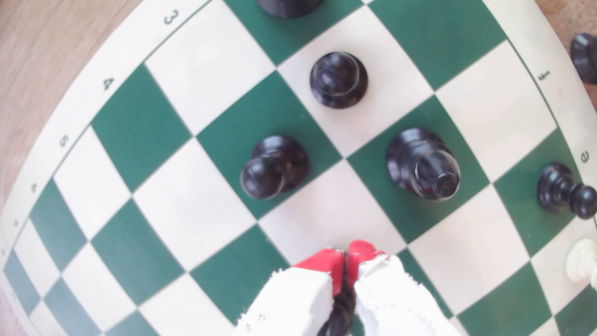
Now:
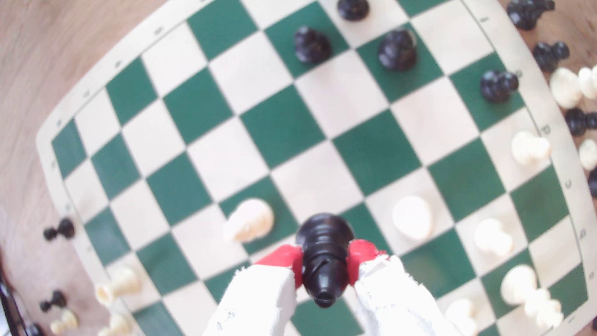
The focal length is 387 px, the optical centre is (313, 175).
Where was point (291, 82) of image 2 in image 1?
[254, 228]
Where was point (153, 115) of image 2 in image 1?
[89, 266]
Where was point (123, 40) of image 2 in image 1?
[32, 159]
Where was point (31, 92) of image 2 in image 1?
out of view
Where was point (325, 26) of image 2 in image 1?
[293, 130]
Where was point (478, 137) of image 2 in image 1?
[528, 265]
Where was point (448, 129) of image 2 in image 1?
[489, 265]
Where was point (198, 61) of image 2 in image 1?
[119, 197]
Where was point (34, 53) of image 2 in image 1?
out of view
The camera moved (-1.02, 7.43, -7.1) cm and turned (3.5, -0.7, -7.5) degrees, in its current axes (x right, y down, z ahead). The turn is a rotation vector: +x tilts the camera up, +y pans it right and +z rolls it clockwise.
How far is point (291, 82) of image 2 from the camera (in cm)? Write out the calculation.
Same point in image 1: (254, 228)
Lens distortion: small
Corrected for the turn = (254, 228) rotated by (-3.5, 0.7, 7.5) degrees = (250, 244)
Disparity in y = 244 - 82 = 162 px
Pixels from centre = 244 - 175 = 69 px
Depth = (focal length * move down - pixels from centre * move ahead) / disparity = (387 * 7.43 - 69 * (-7.1)) / 162 = (2875.41 - (-489.9)) / 162 = 3365.31 / 162 = 20.8 cm
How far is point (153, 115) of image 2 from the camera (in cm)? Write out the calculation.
Same point in image 1: (89, 266)
Lens distortion: too large to triangulate
Depth ≈ 21.6 cm
